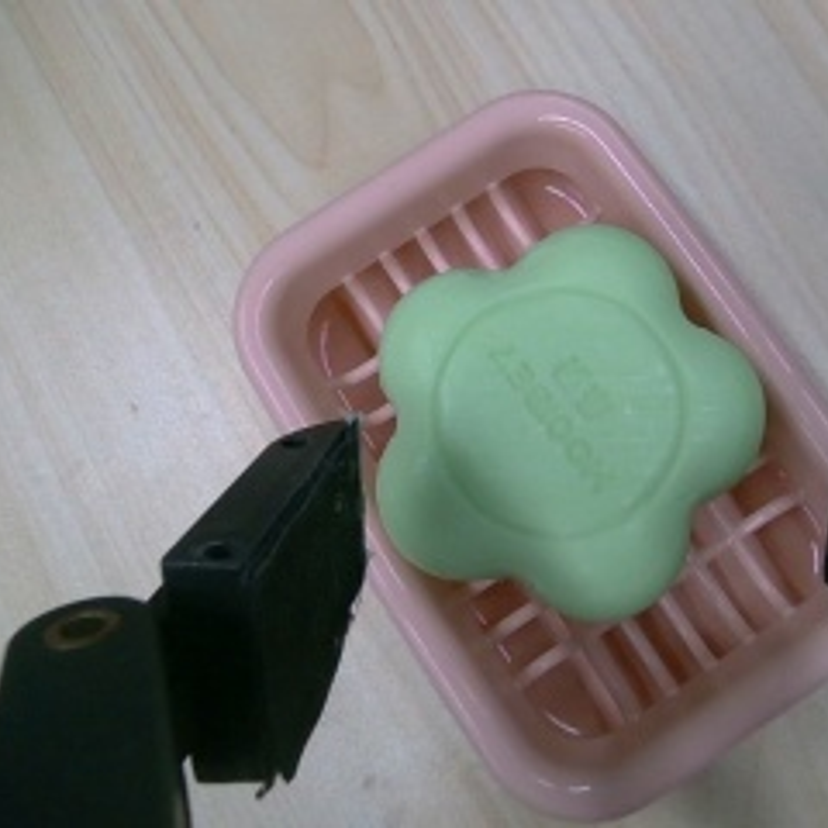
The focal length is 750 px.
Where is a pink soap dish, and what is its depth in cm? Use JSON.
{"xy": [602, 708], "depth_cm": 14.2}
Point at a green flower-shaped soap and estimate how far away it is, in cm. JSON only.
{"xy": [577, 405], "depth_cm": 11.6}
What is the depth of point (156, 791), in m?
0.05
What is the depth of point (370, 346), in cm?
15.1
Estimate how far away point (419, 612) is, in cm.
13.2
